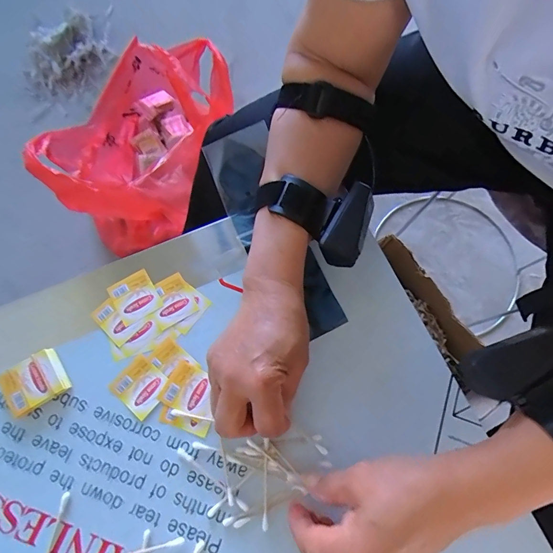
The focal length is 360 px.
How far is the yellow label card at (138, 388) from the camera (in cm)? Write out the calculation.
Edges: (158, 369), (124, 405)
Actual span ≈ 4.3 cm
Span in the image = √((158 - 124)² + (405 - 369)²) = 50 px
Distance = focal length · actual span / span in the image = 360 · 4.3 / 50 = 31.0 cm
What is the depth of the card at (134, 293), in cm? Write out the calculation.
Edges: (115, 308), (154, 287)
Actual span ≈ 4.3 cm
Span in the image = √((154 - 115)² + (308 - 287)²) = 44 px
Distance = focal length · actual span / span in the image = 360 · 4.3 / 44 = 35.2 cm
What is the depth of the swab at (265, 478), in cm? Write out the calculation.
Edges: (266, 437), (265, 532)
Actual span ≈ 7.7 cm
Span in the image = √((266 - 265)² + (532 - 437)²) = 95 px
Distance = focal length · actual span / span in the image = 360 · 7.7 / 95 = 29.2 cm
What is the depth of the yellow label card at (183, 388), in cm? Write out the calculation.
Edges: (185, 360), (185, 412)
Actual span ≈ 4.6 cm
Span in the image = 412 - 360 = 52 px
Distance = focal length · actual span / span in the image = 360 · 4.6 / 52 = 31.8 cm
